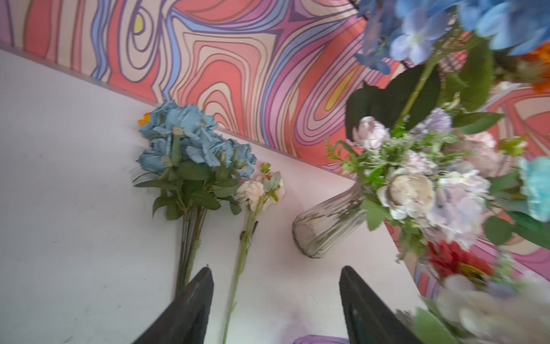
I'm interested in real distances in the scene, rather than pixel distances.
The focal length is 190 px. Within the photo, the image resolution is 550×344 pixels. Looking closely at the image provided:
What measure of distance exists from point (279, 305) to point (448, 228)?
0.282 m

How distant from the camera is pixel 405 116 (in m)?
0.268

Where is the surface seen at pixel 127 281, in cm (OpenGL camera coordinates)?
(-19.5, -13.7, -25.1)

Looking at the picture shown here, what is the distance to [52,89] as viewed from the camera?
33.5cm

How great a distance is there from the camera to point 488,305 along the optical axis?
0.142m

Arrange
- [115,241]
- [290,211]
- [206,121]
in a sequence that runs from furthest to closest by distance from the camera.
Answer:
1. [290,211]
2. [206,121]
3. [115,241]

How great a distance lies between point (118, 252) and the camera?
10.31 inches

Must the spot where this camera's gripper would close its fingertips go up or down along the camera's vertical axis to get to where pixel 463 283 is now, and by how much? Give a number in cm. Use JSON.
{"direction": "down", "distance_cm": 4.1}

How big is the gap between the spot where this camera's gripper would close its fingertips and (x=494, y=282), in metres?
0.192

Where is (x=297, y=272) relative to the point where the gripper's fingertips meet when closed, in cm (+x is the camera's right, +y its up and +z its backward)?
(4.4, -15.2, -31.2)

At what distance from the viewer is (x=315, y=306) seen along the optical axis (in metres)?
0.385

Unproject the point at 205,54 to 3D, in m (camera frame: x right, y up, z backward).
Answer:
(-0.159, 0.240, -0.431)

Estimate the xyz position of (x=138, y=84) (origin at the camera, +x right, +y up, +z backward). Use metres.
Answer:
(-0.319, 0.182, -0.443)

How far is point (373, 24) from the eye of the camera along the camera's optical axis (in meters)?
0.202

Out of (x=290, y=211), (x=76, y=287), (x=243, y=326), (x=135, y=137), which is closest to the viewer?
(x=76, y=287)

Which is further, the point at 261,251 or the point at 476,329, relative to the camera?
the point at 261,251

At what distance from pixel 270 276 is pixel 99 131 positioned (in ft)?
1.307

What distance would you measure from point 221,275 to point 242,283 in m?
0.040

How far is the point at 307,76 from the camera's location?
20.15 inches

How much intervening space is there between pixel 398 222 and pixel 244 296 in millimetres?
262

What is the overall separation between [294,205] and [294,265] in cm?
15.2

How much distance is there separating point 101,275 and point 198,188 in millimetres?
153

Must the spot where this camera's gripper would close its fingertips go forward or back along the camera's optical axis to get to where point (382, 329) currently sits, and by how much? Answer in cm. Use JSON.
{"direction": "back", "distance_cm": 3.6}

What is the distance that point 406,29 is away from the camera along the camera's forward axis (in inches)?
6.77

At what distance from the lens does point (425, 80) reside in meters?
0.244

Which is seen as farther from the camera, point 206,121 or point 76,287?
point 206,121

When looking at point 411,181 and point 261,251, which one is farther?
point 261,251
